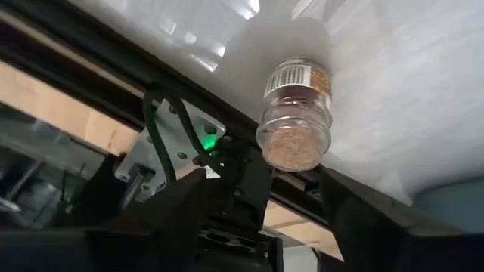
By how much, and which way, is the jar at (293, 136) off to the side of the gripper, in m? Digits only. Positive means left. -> -0.014
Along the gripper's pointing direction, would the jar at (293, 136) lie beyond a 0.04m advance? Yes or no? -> No
